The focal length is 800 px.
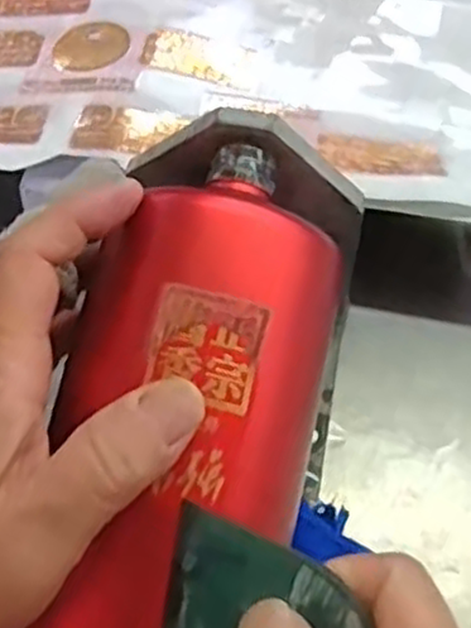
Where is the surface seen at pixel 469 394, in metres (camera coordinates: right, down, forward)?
(0.107, 0.035, 0.374)

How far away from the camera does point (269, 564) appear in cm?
22.6

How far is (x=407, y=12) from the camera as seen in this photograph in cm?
42.7

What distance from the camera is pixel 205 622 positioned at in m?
0.23

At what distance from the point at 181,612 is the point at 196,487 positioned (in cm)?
3.0

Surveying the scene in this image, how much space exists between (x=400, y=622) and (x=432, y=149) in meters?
0.23

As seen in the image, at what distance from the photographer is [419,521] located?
13.74 inches

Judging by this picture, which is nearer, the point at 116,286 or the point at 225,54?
the point at 116,286

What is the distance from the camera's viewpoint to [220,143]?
294 millimetres

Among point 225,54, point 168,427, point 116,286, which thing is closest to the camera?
point 168,427

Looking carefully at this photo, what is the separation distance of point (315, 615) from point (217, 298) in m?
0.09

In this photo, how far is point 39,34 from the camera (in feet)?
1.36

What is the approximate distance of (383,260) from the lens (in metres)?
0.43

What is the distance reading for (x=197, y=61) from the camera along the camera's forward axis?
0.40 meters

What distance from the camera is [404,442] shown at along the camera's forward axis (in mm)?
363

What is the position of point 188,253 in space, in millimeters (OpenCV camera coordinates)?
(-15, -20, 260)

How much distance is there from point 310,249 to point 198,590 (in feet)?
0.35

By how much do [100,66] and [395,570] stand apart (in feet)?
0.92

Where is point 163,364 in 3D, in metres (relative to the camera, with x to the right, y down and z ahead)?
(-0.021, 0.013, 0.239)

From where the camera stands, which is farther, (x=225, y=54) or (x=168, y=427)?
(x=225, y=54)

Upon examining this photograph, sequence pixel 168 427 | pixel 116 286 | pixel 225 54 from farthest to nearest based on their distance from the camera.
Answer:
pixel 225 54 → pixel 116 286 → pixel 168 427

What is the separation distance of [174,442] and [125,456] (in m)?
0.02
